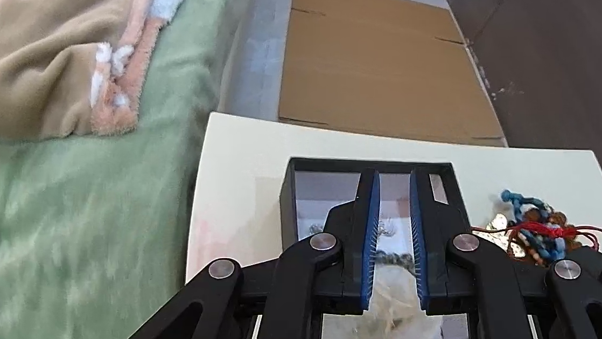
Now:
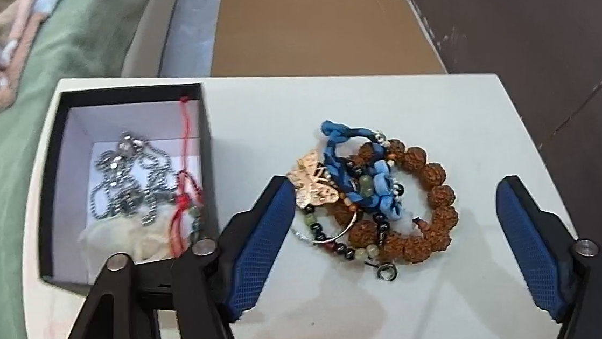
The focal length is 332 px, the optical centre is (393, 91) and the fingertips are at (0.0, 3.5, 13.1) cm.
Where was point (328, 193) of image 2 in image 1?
[517, 249]
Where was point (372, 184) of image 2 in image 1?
[554, 244]
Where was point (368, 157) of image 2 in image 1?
[535, 220]
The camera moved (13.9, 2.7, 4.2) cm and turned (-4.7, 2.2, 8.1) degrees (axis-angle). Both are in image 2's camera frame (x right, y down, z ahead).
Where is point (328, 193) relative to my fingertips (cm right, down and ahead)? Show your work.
Same point in image 1: (517, 249)
Lens distortion: too large to triangulate
Depth: about 18.7 cm
Right of the camera: about -3.9 cm
Down from the camera: about 6.0 cm
From the fingertips = (right, down, depth) - fingertips = (-3.9, 6.0, 18.7) - (0.0, 3.5, 13.1) = (-3.9, 2.5, 5.6) cm
Between the fingers? no
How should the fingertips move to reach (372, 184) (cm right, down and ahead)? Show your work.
Same point in image 1: (554, 244)
Lens distortion: too large to triangulate
Depth: about 18.5 cm
Right of the camera = (x - centre x) * depth / focal length = (372 - 393) * 18.5 / 332 = -1.2 cm
Down from the camera = (y - centre y) * depth / focal length = (184 - 91) * 18.5 / 332 = 5.2 cm
From the fingertips = (right, down, depth) - fingertips = (-1.2, 5.2, 18.5) - (0.0, 3.5, 13.1) = (-1.2, 1.7, 5.4) cm
Between the fingers? no
